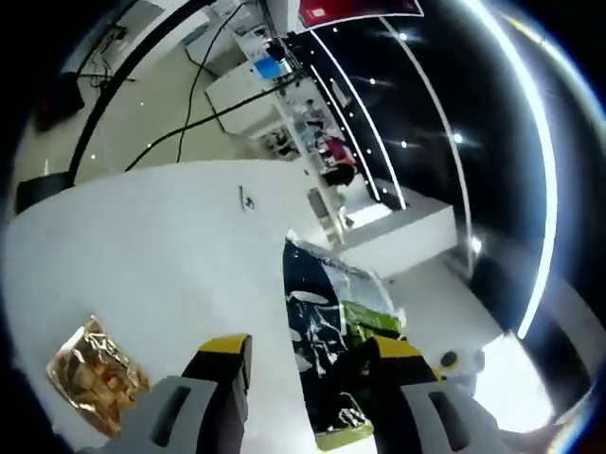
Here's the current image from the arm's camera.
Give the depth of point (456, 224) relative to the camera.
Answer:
265 cm
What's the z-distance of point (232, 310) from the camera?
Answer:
20 cm
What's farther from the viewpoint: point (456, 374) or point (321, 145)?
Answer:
Point (321, 145)
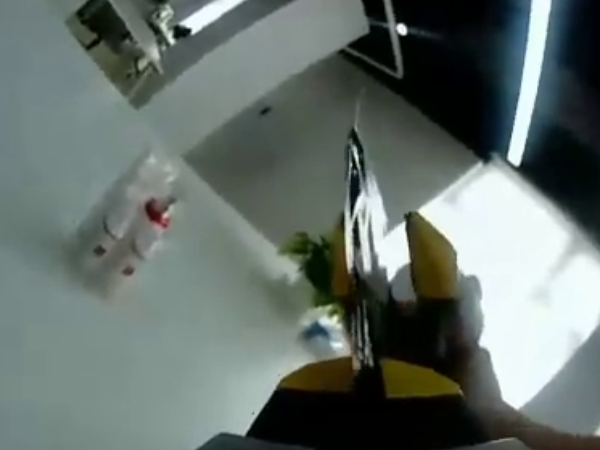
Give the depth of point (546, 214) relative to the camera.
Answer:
228 cm
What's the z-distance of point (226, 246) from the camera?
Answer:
107 cm
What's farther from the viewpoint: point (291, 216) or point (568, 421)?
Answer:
Point (291, 216)
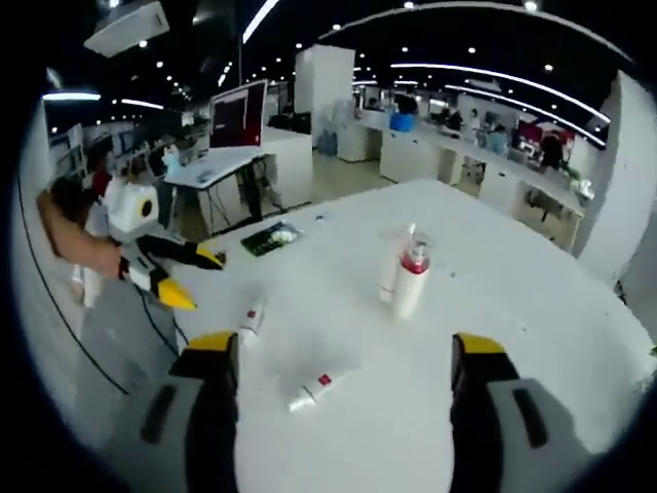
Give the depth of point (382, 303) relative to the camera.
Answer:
40 cm
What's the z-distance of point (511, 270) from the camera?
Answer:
47 cm
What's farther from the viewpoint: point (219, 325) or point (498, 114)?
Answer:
Point (498, 114)
